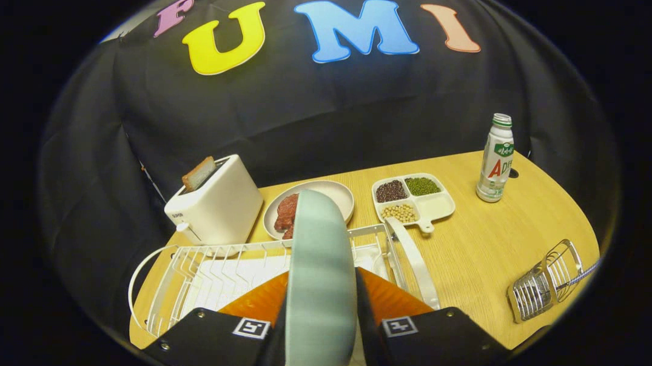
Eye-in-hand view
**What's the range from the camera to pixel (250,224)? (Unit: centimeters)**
40.1 centimeters.

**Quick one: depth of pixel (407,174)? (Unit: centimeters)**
46.7 centimeters.

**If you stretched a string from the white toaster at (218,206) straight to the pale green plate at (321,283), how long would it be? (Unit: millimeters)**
306 millimeters.

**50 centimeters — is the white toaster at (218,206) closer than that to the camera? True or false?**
True.

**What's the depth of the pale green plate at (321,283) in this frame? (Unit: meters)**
0.087 meters.

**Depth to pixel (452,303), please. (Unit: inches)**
6.6 inches.

